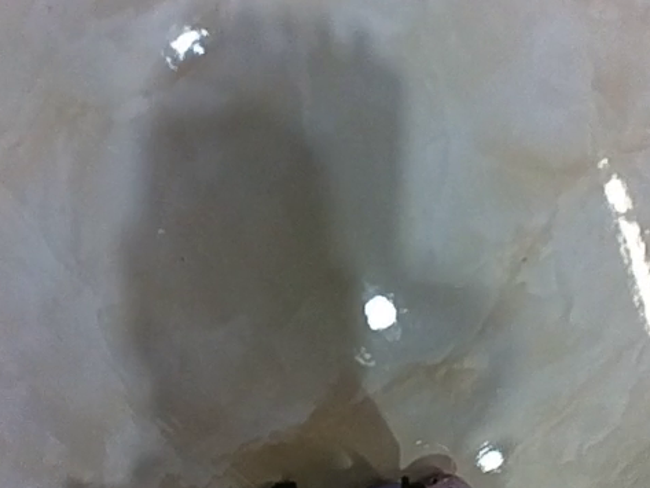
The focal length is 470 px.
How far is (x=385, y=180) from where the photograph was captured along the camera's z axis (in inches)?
2.99

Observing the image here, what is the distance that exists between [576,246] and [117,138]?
0.288 ft

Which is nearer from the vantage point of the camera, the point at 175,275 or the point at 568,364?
the point at 175,275

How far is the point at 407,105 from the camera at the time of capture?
0.239 ft

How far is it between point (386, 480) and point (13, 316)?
0.085 metres

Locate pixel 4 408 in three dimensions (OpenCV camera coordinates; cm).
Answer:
(-6.5, 3.2, 7.5)

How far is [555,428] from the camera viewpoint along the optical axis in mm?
102

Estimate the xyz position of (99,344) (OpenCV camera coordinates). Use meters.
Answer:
(-0.040, 0.017, 0.075)

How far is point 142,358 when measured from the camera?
3.04 inches

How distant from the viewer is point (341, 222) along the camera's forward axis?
0.077m

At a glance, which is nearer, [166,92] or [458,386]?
[166,92]

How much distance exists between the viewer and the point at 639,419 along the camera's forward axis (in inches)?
4.34

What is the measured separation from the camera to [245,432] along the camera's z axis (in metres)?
0.085

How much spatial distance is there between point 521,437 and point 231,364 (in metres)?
0.072

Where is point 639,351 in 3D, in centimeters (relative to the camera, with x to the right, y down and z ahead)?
(8.2, 2.7, 10.1)

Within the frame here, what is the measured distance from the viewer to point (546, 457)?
105 millimetres

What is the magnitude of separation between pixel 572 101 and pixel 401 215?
4.0 centimetres

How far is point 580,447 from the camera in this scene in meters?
0.107

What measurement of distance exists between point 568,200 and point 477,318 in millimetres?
30

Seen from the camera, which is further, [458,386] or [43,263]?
[458,386]

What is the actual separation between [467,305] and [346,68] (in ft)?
0.160
